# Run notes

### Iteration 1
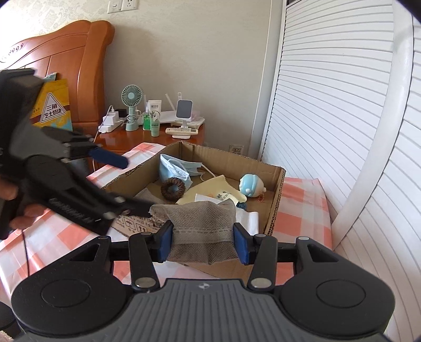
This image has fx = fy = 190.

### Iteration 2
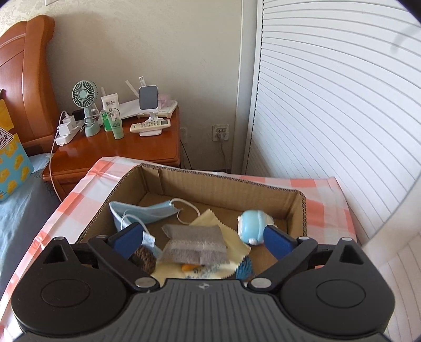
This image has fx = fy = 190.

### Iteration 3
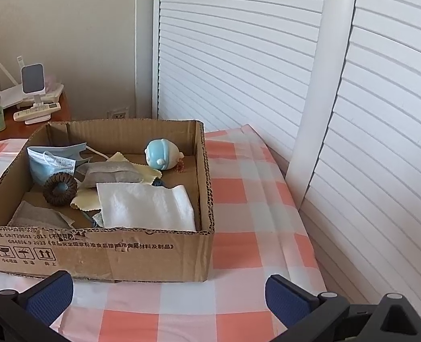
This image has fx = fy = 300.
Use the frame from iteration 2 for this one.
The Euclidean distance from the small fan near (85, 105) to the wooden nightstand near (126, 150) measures 10.5 in.
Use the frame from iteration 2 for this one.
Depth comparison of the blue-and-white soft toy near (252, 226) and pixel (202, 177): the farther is pixel (202, 177).
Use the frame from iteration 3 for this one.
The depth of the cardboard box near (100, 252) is 10.2 in.
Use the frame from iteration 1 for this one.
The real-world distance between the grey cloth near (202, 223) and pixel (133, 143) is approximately 27.1 in.
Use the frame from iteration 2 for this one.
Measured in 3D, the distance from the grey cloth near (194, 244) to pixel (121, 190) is 5.2 in.
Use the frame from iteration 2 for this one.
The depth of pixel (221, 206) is 12.0 in.
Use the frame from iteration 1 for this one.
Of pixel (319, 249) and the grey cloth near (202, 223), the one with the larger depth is the grey cloth near (202, 223).
